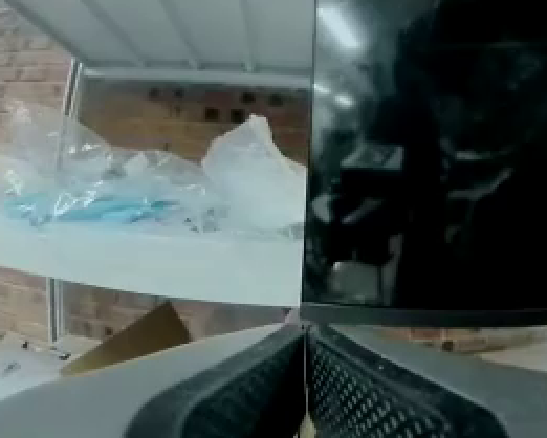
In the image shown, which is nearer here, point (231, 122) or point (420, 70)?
point (420, 70)

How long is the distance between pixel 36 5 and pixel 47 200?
586 millimetres

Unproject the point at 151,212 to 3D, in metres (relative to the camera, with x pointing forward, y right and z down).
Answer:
(0.323, -0.127, -0.005)

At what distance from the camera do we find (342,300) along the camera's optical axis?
22.0 cm

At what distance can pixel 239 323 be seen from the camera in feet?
2.455

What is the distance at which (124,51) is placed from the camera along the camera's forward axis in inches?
30.07

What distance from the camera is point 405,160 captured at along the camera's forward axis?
7.75 inches

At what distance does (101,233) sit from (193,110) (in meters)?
0.761

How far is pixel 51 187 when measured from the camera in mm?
283

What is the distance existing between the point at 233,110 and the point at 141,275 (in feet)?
2.548

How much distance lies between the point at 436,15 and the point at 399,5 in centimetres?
2.8

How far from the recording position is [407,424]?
66 mm

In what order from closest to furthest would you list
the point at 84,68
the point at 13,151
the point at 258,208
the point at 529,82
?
1. the point at 529,82
2. the point at 13,151
3. the point at 258,208
4. the point at 84,68

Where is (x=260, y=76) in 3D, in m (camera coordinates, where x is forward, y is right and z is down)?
(0.883, -0.043, -0.426)

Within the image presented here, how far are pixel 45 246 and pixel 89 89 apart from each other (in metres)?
0.885

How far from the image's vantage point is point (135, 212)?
0.313m

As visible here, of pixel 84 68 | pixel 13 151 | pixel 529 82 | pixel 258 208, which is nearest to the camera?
pixel 529 82

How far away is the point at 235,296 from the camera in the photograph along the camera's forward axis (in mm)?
271

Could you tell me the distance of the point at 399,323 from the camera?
0.213m

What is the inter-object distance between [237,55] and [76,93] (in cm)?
53.5

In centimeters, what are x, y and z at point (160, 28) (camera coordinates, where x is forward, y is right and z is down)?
(64.0, -27.5, -43.7)

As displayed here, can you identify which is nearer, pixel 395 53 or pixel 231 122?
pixel 395 53
